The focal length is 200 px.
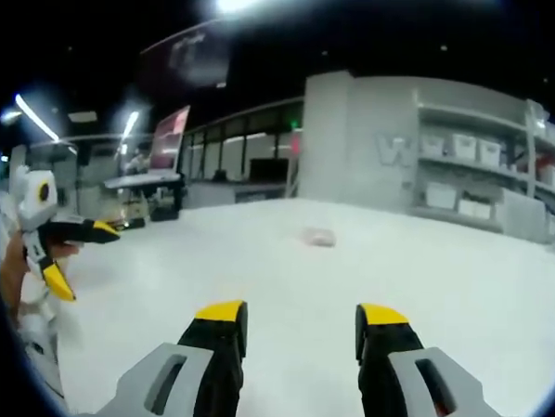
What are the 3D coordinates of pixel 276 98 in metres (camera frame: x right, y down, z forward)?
(-0.072, -2.223, 3.565)

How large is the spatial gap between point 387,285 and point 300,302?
13.9 cm

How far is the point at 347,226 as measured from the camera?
606mm

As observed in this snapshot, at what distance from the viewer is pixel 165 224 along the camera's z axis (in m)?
0.51

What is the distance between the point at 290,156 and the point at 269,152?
4.029 feet

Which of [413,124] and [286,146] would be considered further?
[286,146]

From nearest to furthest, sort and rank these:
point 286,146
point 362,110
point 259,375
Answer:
1. point 259,375
2. point 362,110
3. point 286,146

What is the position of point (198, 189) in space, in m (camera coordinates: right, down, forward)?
(-1.104, -0.260, 2.575)

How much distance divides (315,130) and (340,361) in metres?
2.92

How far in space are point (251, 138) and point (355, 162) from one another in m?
2.47

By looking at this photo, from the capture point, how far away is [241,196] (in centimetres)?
237.0

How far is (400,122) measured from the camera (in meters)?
2.15

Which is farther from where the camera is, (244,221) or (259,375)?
(244,221)

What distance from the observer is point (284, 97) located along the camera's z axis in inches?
136.46

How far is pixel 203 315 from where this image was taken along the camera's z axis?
8.2cm

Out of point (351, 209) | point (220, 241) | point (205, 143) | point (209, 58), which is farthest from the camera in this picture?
point (205, 143)

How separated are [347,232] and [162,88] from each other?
2.781 ft

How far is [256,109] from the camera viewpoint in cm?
400.3

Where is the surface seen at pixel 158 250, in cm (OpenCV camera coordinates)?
(-23.6, 7.9, 33.0)

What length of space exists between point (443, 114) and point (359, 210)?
1747mm

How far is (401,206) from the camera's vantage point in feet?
7.52

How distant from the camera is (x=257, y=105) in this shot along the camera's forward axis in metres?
3.88

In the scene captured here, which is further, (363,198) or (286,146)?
(286,146)
